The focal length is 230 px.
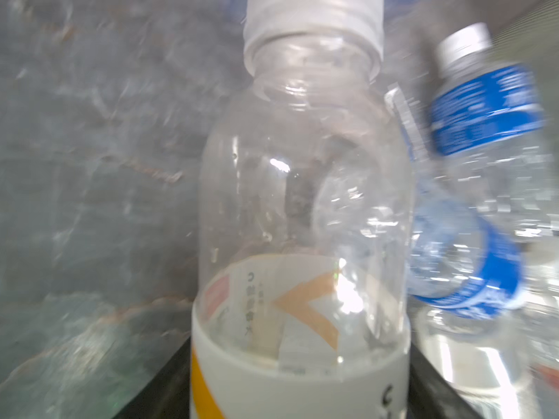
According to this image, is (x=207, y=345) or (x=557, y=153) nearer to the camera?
(x=207, y=345)

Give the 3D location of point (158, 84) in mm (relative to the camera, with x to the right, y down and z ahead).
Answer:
(-65, -64, 131)

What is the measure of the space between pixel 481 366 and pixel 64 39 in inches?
11.00

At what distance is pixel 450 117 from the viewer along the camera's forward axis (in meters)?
0.177

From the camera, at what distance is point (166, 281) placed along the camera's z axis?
12.4 cm

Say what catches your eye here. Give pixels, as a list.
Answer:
- white-labelled bottle (303, 236)

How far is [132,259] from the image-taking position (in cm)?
12.0

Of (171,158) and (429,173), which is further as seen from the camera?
(429,173)

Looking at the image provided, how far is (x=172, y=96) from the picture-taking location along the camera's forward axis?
133 mm

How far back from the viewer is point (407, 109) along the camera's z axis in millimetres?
200

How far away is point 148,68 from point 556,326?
361 millimetres

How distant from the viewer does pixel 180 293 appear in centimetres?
12.6

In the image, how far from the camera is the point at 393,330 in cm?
8.2

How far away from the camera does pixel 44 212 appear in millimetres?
111

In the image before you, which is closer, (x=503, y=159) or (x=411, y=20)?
(x=503, y=159)

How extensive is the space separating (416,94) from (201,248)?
0.726 ft

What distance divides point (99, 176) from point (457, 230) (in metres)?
0.187

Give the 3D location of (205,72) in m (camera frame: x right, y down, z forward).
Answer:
(-0.043, -0.076, 0.140)
